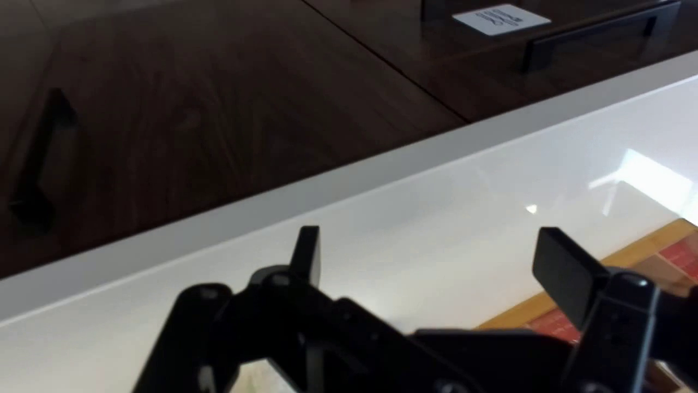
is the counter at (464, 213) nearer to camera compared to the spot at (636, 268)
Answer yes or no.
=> yes
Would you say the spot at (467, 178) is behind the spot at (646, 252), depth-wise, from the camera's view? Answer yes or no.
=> no
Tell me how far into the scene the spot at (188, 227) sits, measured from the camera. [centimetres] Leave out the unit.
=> 27.6
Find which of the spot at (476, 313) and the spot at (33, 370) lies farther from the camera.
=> spot at (476, 313)
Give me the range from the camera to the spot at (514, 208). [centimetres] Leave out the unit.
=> 37.9
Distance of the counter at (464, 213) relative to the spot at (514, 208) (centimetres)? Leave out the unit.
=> 6.1
